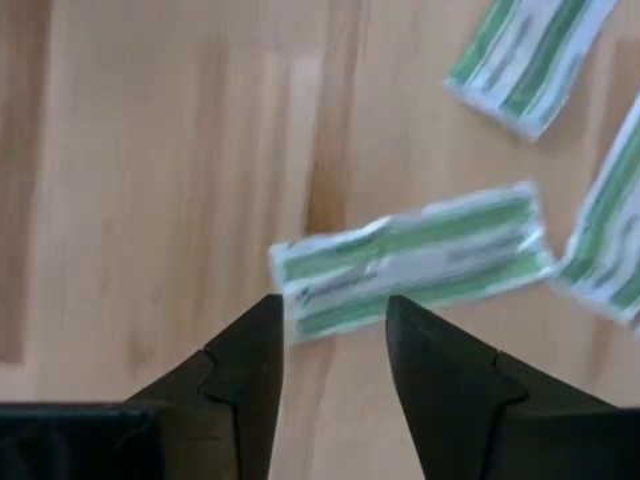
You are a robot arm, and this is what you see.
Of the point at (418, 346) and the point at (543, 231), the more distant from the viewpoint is the point at (543, 231).
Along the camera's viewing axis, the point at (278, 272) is 14.5 cm out.
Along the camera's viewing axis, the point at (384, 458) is 15.2 cm out.
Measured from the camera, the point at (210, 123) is 14.0 cm away.
